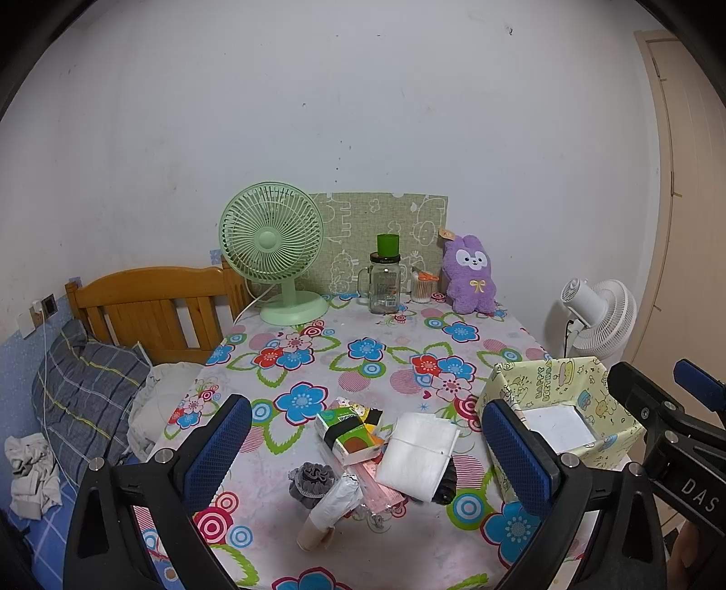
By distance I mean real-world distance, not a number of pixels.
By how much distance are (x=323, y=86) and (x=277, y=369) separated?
27.33 inches

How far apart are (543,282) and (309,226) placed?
77.0 centimetres

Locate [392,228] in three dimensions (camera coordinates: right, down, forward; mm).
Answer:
(71, -238, 722)

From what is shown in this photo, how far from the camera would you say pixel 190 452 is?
0.219 feet

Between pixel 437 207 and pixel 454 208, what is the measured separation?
5.0cm

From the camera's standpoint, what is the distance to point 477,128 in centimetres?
59.4

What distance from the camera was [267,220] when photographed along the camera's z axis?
18.86 inches

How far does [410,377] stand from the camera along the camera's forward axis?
457 mm

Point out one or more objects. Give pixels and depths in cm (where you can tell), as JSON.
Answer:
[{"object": "green fan", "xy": [277, 250], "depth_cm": 50.8}, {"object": "flowered table", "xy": [363, 354], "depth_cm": 52.1}, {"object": "purple plush rabbit", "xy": [470, 275], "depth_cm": 66.0}, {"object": "green tissue pack", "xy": [350, 434], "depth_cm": 28.6}, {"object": "glass jar", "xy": [385, 284]}, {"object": "rolled white bag", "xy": [338, 502], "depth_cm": 21.5}]

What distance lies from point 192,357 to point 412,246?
0.814 meters

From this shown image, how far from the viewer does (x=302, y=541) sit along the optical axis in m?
0.208

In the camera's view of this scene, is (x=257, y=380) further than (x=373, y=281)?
No

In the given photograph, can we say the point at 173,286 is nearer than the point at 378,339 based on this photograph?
No

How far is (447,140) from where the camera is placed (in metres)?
0.613

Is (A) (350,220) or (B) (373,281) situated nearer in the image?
(B) (373,281)

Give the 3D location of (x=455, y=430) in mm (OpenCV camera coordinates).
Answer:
(93, 118, 263)

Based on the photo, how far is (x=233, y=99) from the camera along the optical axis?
52.0cm

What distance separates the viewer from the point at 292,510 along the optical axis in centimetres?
24.5
